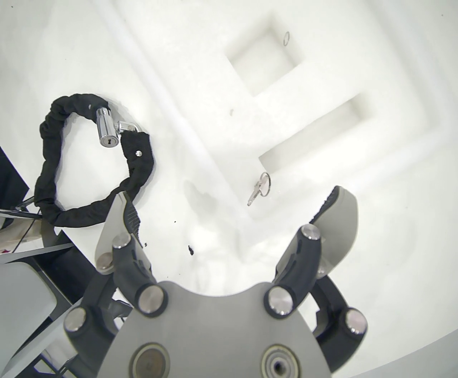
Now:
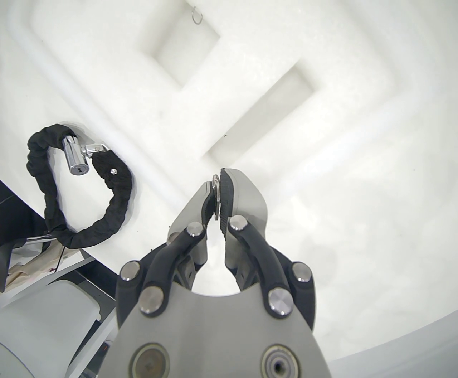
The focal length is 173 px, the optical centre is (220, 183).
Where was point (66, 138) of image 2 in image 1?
[102, 109]
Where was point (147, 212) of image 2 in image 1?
[155, 202]
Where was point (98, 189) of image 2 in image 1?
[109, 168]
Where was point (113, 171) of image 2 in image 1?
[137, 153]
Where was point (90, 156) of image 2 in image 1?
[120, 132]
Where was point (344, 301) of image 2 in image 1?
hidden
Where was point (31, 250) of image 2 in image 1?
out of view
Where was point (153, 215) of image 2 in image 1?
[161, 206]
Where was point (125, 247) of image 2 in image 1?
hidden
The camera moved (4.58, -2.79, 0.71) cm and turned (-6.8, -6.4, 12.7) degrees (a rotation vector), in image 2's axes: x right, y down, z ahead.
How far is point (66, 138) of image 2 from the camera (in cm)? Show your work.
Match in image 1: (102, 109)
Lens distortion: small
With the camera's turn undone = (102, 109) rotated by (6.8, 6.4, -12.7) degrees = (109, 116)
Shift in x = 109 - 66 = 43 px
Pixels from centre = 109 - 220 = -111 px
Depth = (focal length * move right - pixels from centre * move ahead) / shift = (173 * 4.58 - (-111) * 0.71) / 43 = (792.34 - (-78.81)) / 43 = 871.15 / 43 = 20.3 cm
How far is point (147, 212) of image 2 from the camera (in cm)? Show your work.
Match in image 1: (155, 202)
Lens distortion: small
With the camera's turn undone = (155, 202) rotated by (6.8, 6.4, -12.7) degrees = (180, 192)
Shift in x = 180 - 147 = 33 px
Pixels from centre = 180 - 220 = -40 px
Depth = (focal length * move right - pixels from centre * move ahead) / shift = (173 * 4.58 - (-40) * 0.71) / 33 = (792.34 - (-28.4)) / 33 = 820.74 / 33 = 24.9 cm
